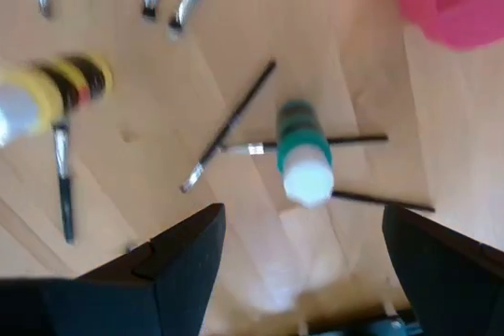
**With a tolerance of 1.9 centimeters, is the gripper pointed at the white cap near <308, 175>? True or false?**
True

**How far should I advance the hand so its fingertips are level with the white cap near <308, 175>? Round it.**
~5 centimeters

